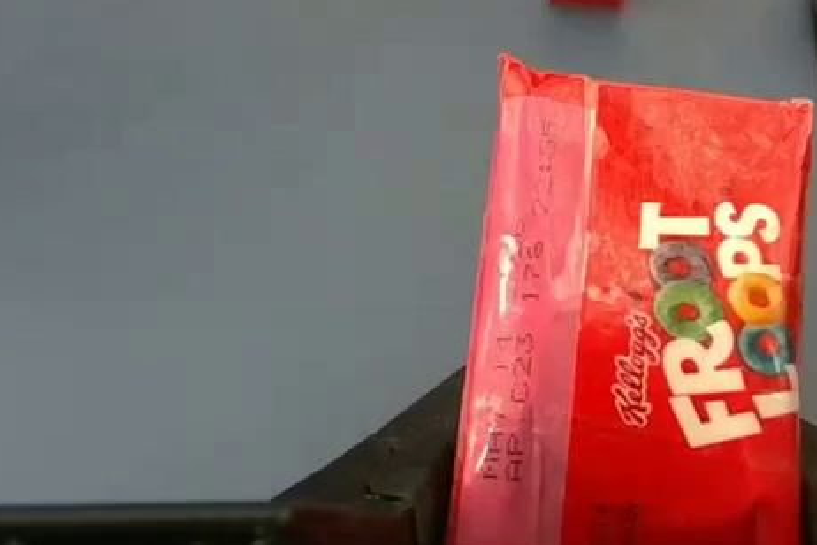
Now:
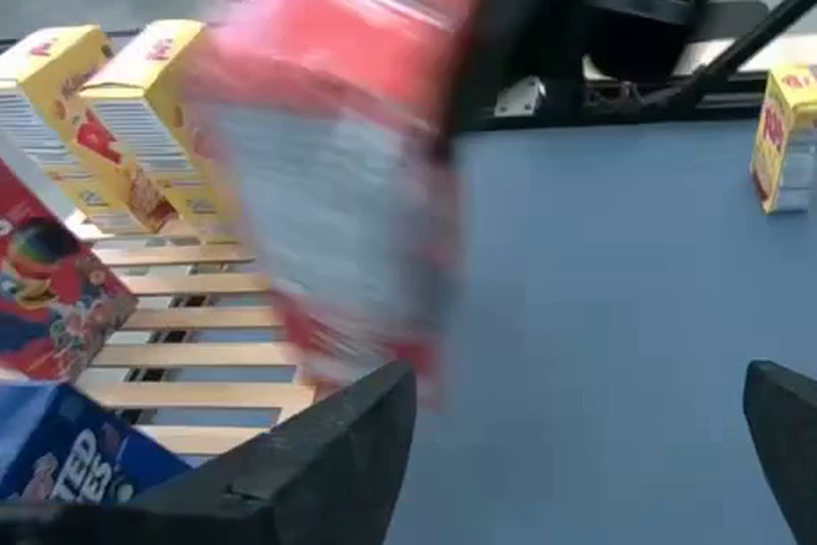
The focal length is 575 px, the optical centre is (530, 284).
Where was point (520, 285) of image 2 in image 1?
out of view
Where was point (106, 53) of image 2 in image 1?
out of view
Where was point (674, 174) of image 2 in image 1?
out of view
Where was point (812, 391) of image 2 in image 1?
on the gripper
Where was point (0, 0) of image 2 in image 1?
out of view
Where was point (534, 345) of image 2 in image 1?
out of view
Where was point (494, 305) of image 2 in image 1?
out of view
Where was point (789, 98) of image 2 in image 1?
out of view
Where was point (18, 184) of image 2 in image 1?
out of view
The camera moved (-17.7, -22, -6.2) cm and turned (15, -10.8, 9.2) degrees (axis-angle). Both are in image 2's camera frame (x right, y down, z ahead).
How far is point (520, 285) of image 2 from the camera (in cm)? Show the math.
Match in image 1: out of view, so can't triangulate
Depth by eye ≈ 55.7 cm
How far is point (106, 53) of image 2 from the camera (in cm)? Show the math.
Match in image 1: out of view, so can't triangulate
Depth by eye ≈ 36.5 cm
